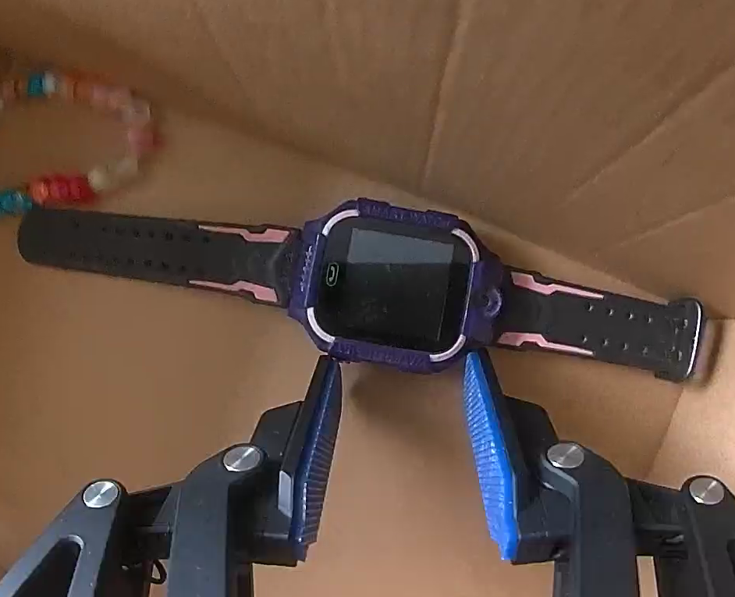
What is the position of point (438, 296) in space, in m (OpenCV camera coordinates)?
(0.017, 0.000, 0.117)

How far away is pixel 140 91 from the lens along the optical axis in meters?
0.129

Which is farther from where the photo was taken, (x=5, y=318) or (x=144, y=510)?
(x=5, y=318)

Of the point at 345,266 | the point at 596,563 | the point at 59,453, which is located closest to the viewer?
the point at 596,563

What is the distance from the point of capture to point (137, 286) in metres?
0.138

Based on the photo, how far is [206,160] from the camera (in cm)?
13.7

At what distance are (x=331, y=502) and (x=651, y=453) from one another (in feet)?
0.337

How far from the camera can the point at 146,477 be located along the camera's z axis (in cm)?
13.6

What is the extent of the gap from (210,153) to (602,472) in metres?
0.133

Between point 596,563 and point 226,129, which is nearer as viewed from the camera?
point 596,563

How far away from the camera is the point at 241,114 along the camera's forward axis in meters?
0.121

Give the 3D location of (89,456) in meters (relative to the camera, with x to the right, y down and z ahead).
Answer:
(-0.095, 0.056, 0.138)

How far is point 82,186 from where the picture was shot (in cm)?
13.6

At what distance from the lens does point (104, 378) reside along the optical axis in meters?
0.138

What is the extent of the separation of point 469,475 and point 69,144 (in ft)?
0.567

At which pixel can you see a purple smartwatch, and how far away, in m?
(397, 282), 0.118 m

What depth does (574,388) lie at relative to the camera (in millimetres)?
133

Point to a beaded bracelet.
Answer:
[54, 142]

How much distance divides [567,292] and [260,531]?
0.324ft
